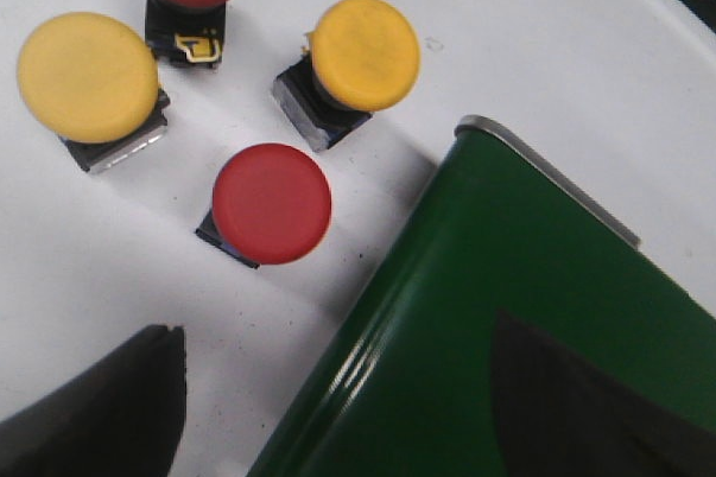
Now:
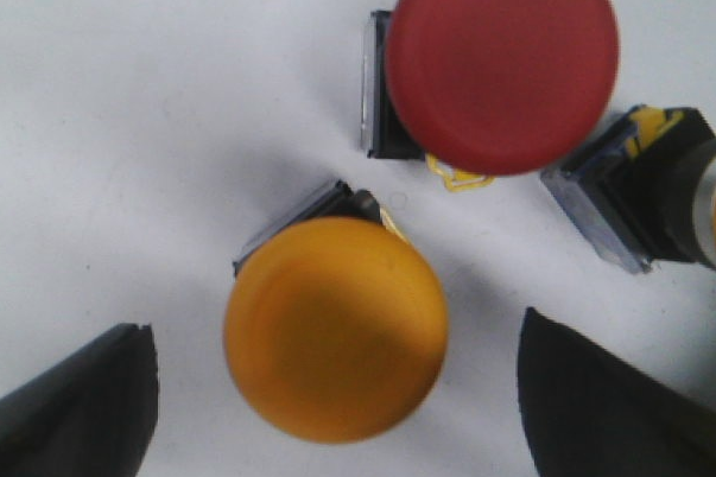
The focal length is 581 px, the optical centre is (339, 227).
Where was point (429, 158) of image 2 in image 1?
[176, 38]
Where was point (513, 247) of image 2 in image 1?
[254, 137]
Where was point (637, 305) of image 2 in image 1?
[338, 186]
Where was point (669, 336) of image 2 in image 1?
[359, 209]
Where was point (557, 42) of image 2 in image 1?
out of view
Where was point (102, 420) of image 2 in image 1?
on the gripper
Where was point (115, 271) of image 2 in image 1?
out of view
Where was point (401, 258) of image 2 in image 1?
[129, 36]
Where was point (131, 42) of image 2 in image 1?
out of view
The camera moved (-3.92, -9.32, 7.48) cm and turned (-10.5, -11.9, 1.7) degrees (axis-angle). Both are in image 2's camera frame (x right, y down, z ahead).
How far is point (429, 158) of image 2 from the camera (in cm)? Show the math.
In image 1: (176, 38)
Lens distortion: small
Corrected for the turn = (176, 38) rotated by (10.5, 11.9, -1.7) degrees = (286, -75)
Parallax in y = -75 - 158 = -233 px
Pixels from centre = -75 - 227 = -302 px
Depth = (focal length × move down - pixels from centre × move ahead) / parallax = (581 × (-9.32) - (-302) × 7.48) / (-233) = (-5414.92 - (-2258.96)) / (-233) = -3155.96 / (-233) = 13.5 cm
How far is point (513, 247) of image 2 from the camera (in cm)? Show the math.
In image 1: (254, 137)
Lens distortion: small
Corrected for the turn = (254, 137) rotated by (10.5, 11.9, -1.7) degrees = (370, 25)
Parallax in y = 25 - 247 = -222 px
Pixels from centre = 25 - 227 = -202 px
Depth = (focal length × move down - pixels from centre × move ahead) / parallax = (581 × (-9.32) - (-202) × 7.48) / (-222) = (-5414.92 - (-1510.96)) / (-222) = -3903.96 / (-222) = 17.6 cm
